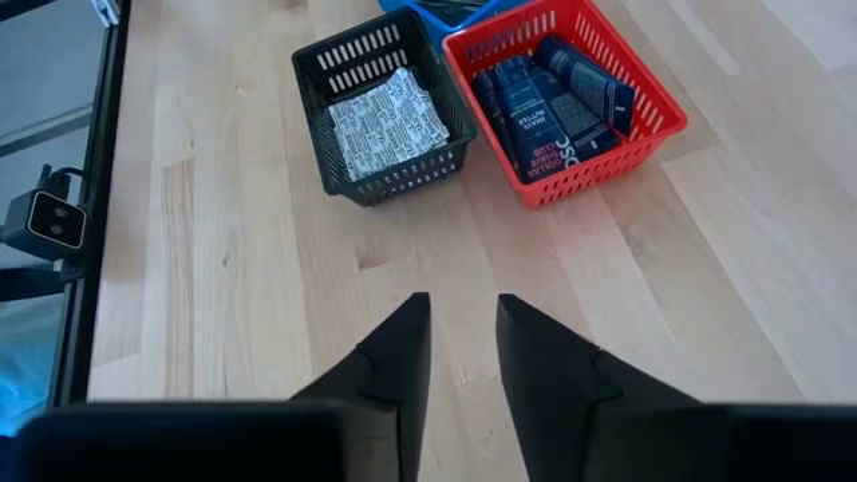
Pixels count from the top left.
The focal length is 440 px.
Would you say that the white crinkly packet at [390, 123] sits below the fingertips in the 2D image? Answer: no
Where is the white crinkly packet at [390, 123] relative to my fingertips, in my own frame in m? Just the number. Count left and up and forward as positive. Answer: (+0.041, +0.019, +0.278)
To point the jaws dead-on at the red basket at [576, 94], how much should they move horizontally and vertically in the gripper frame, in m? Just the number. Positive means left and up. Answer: (-0.103, +0.044)
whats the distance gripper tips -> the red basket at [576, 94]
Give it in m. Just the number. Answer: 0.273
